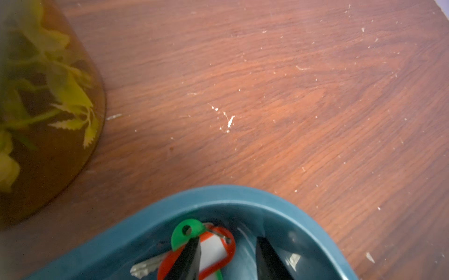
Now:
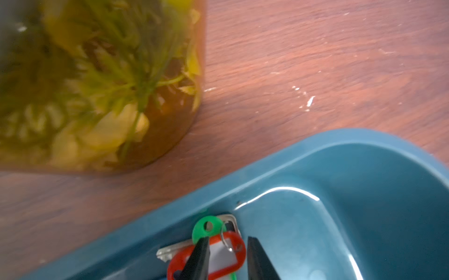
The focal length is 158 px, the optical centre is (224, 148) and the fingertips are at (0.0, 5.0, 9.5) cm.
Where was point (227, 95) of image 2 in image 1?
[136, 121]
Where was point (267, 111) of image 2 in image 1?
[184, 135]
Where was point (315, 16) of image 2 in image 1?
[233, 33]
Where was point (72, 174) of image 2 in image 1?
out of view
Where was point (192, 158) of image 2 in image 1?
[90, 201]
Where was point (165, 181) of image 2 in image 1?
[52, 235]
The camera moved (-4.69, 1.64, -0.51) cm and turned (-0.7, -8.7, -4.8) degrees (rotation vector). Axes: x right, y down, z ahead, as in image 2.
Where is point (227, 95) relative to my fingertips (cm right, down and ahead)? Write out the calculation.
Same point in image 1: (136, 121)
Lens distortion: small
Without the rotation = (136, 121) rotated by (0.7, 8.7, 4.8) degrees = (167, 115)
Disparity in x = 167 - 227 = -60 px
Pixels from centre = 167 - 224 = -57 px
Depth = (focal length × move right - pixels from centre × move ahead) / disparity = (158 × (-4.69) - (-57) × (-0.51)) / (-60) = (-741.02 - 29.07) / (-60) = -770.09 / (-60) = 12.8 cm
Right of the camera ≈ 0.3 cm
Down from the camera ≈ -4.0 cm
From the fingertips = (right, down, depth) - fingertips = (0.3, -4.0, 12.8) - (0.0, 5.0, 9.5) = (0.3, -9.0, 3.3) cm
Between the fingers? no
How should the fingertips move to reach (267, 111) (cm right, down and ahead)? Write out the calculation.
Same point in image 1: (184, 135)
Lens distortion: small
Without the rotation = (184, 135) rotated by (0.7, 8.7, 4.8) degrees = (210, 131)
Disparity in x = 210 - 267 = -57 px
Pixels from centre = 210 - 224 = -14 px
Depth = (focal length × move right - pixels from centre × move ahead) / disparity = (158 × (-4.69) - (-14) × (-0.51)) / (-57) = (-741.02 - 7.14) / (-57) = -748.16 / (-57) = 13.1 cm
Right of the camera ≈ 3.6 cm
Down from the camera ≈ -2.9 cm
From the fingertips = (right, down, depth) - fingertips = (3.6, -2.9, 13.1) - (0.0, 5.0, 9.5) = (3.6, -7.9, 3.6) cm
Between the fingers? no
